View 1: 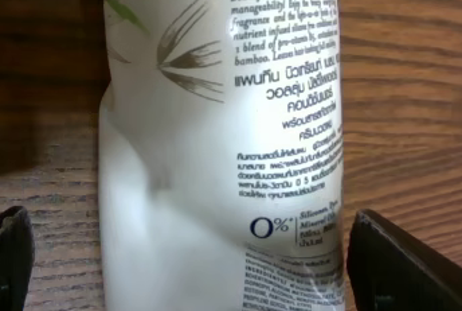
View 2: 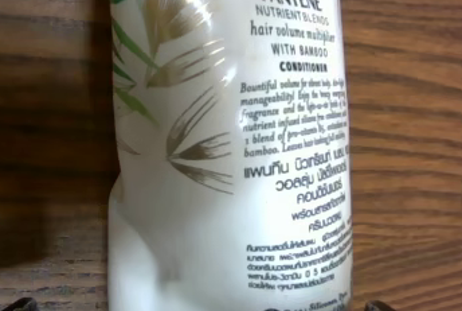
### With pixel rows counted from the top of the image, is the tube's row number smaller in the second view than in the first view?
No

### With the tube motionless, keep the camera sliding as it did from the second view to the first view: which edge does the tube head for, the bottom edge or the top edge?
The top edge

